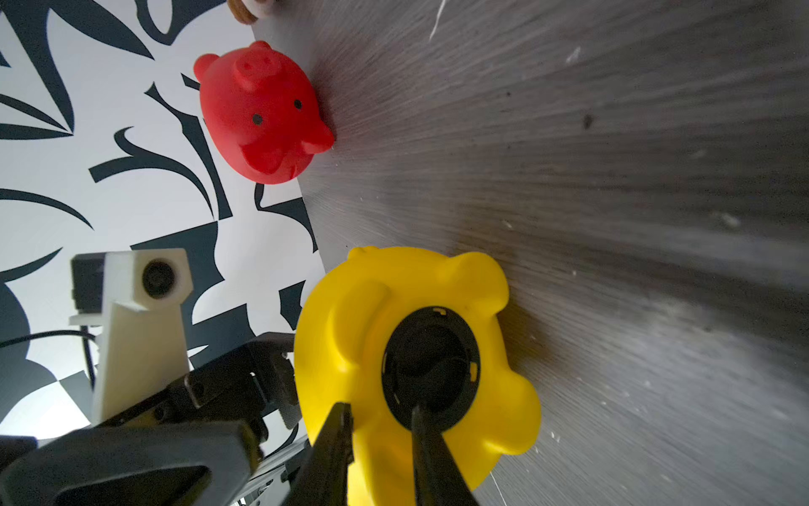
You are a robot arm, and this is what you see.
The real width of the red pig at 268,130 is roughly 10 cm.
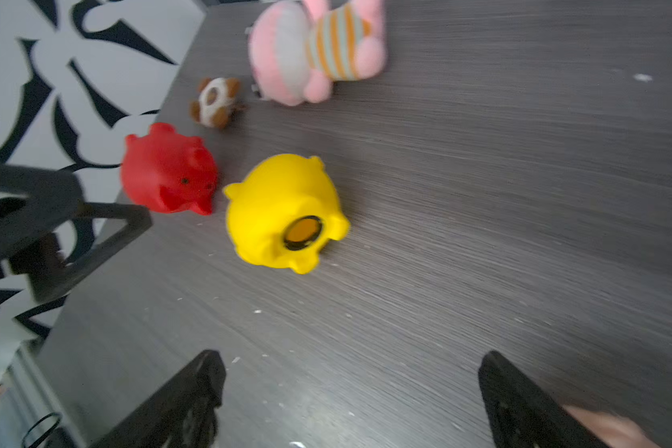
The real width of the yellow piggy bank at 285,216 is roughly 11 cm.
